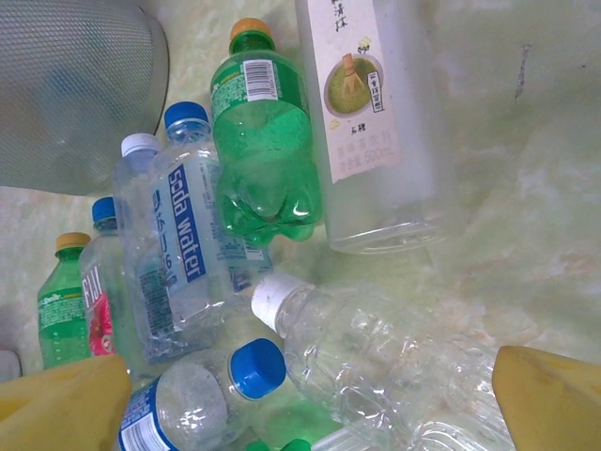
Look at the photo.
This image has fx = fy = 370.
extra depth of point [451, 261] over the white-capped bottle at [377, 358] - 38 mm.
point [454, 137] depth from viewpoint - 192 mm.
point [388, 373] camera distance - 143 mm.
point [215, 371] camera depth - 217 mm.
